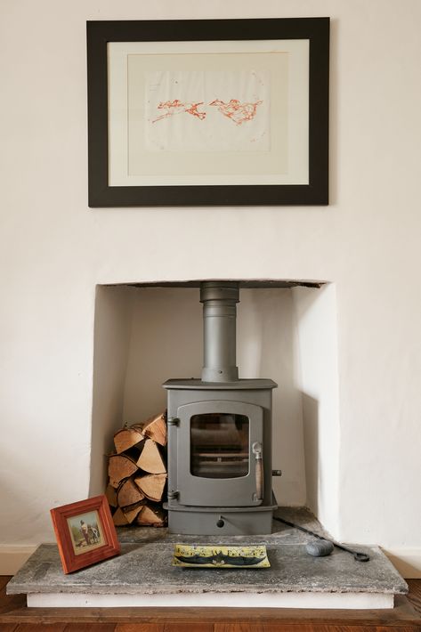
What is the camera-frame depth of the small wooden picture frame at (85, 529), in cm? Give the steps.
Edges: (76, 502), (93, 565)
Physical span parallel to the image plane: about 24.4 cm
Apparent span = sqrt((93 - 76)^2 + (565 - 502)^2) = 65 px
Focal length: about 550 px
Distance = focal length * physical span / apparent span = 550 * 24.4 / 65 = 206.5 cm
